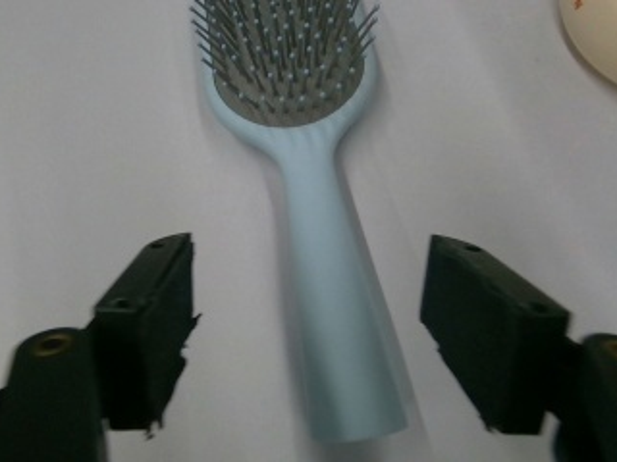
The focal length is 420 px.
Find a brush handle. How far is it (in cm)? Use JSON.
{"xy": [351, 391], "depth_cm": 13.1}
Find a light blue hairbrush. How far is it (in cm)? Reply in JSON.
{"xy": [290, 70], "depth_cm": 16.1}
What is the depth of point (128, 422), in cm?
7.1
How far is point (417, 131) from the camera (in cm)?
17.5
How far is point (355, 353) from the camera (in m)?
0.135
